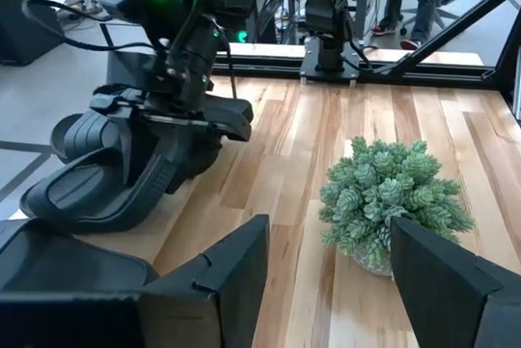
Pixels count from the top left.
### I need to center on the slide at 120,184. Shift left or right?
left

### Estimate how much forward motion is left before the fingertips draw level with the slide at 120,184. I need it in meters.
~0.258 m

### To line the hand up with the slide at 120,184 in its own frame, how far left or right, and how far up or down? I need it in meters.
left: 0.240 m, down: 0.084 m

